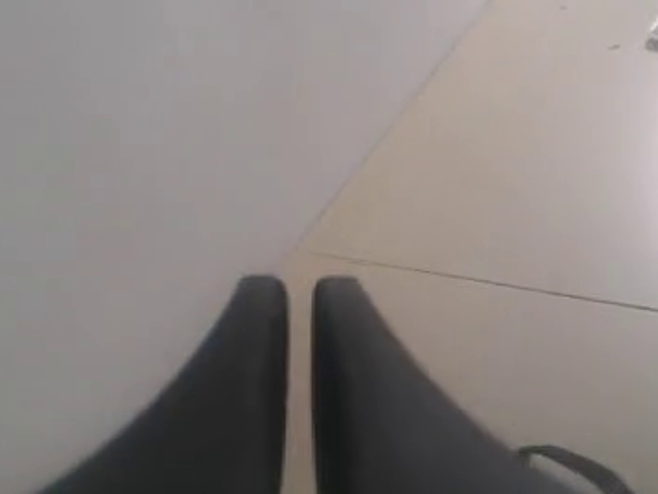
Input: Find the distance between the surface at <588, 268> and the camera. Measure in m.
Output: around 0.661 m
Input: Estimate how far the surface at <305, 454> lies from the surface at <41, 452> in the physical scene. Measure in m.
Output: around 0.168 m
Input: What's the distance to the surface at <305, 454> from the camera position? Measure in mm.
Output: around 609 mm
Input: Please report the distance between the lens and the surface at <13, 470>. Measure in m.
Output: around 0.512 m
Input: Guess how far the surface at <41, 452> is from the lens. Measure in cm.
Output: around 52.9 cm
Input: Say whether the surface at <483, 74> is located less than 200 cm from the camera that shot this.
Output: yep
